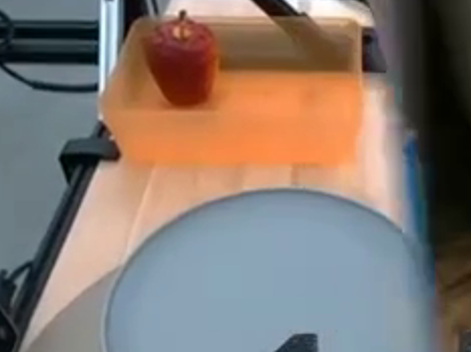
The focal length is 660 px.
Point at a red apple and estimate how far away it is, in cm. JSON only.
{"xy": [182, 55], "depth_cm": 68.0}
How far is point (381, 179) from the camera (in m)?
0.650
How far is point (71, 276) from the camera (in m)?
0.555
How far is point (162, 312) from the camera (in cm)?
51.9
